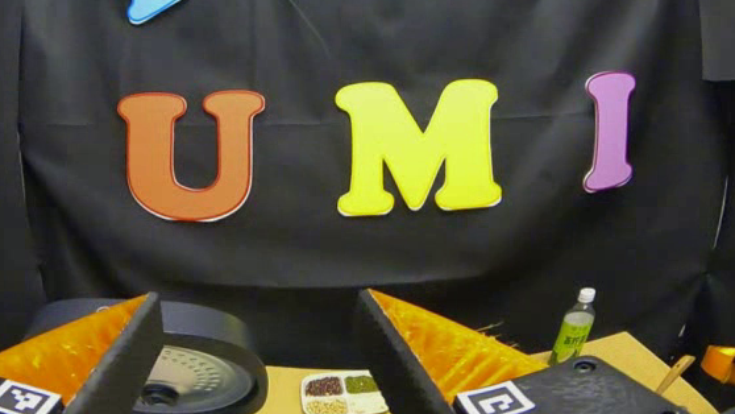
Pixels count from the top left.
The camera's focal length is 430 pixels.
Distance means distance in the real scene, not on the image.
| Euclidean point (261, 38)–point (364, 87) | 0.242 metres |
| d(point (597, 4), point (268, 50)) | 0.753 metres |
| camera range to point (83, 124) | 0.731 metres |
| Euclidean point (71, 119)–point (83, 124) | 0.033 metres |
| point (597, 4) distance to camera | 0.742 metres |
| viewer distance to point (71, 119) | 0.720 metres |
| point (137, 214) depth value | 0.787 metres |
